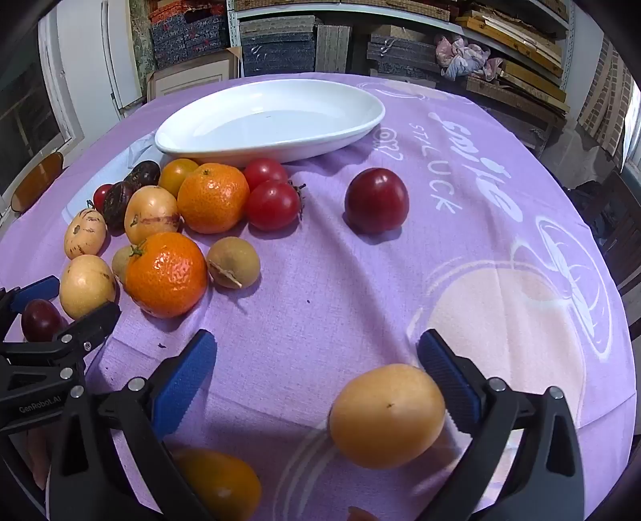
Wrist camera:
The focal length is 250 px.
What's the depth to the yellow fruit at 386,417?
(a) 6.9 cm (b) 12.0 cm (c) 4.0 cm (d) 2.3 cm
a
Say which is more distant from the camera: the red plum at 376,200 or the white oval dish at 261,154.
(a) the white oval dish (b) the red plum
a
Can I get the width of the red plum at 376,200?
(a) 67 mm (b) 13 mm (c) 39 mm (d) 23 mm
c
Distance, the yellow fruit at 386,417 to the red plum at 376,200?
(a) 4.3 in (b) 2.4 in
a
